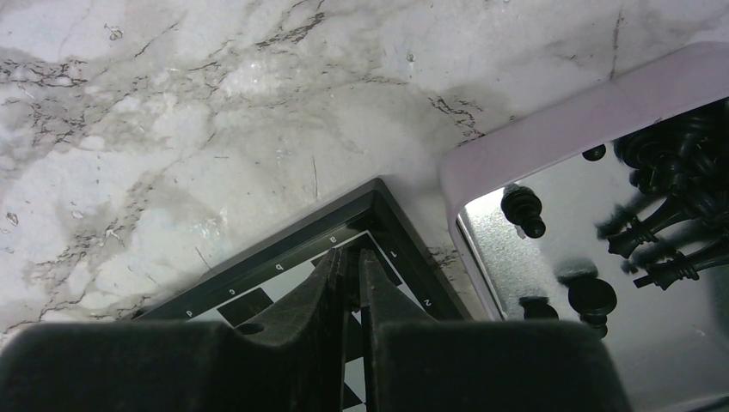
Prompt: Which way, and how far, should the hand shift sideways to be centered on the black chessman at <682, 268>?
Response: right by 141 mm

